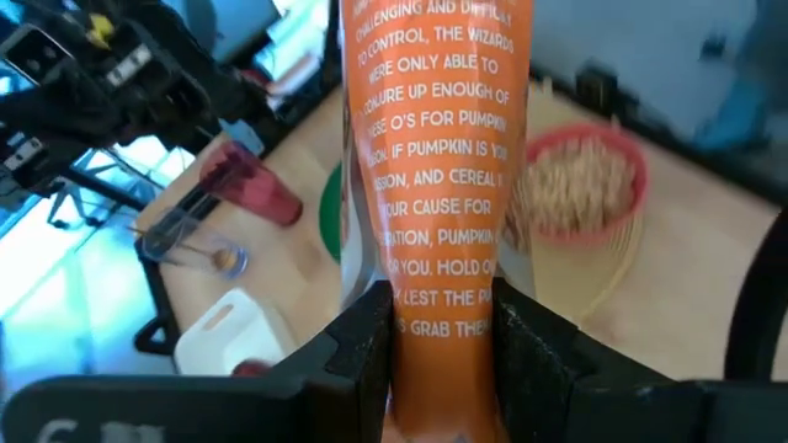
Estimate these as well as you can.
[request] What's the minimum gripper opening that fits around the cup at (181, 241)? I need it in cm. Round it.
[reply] 7 cm.
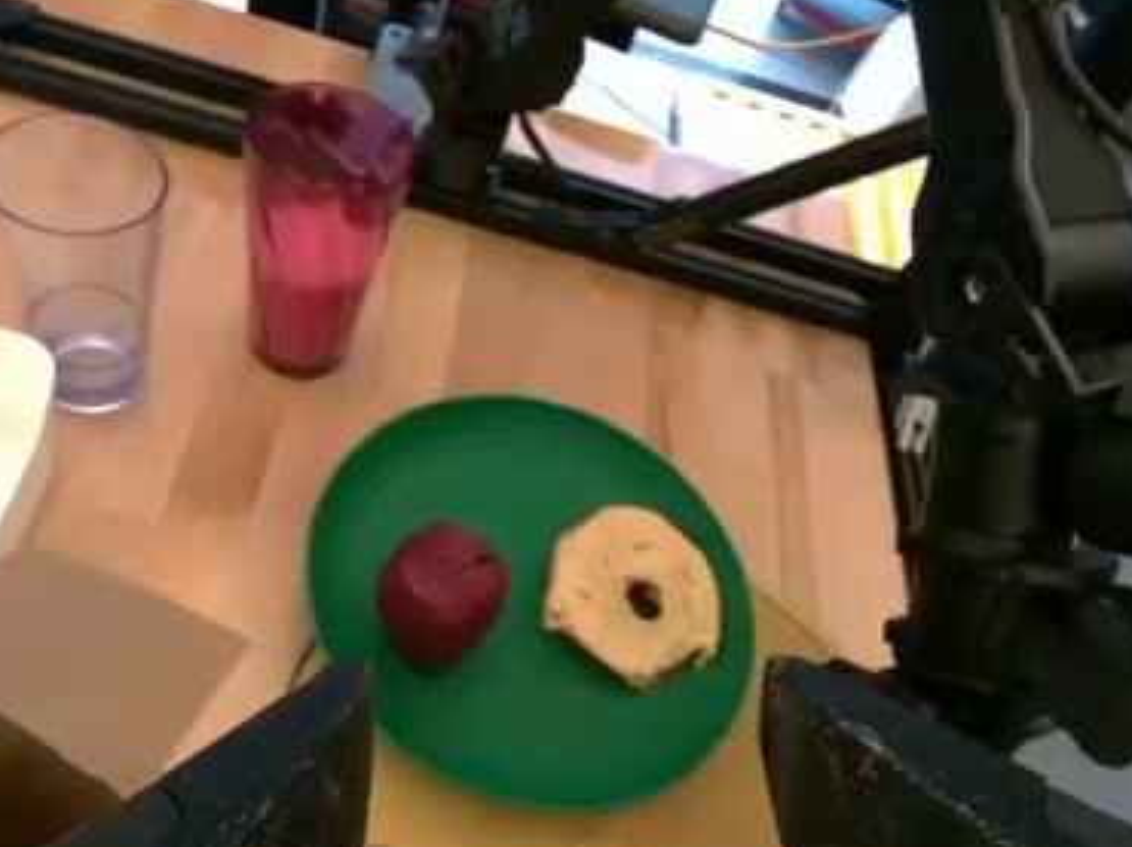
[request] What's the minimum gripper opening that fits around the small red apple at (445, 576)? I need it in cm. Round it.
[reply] 6 cm.
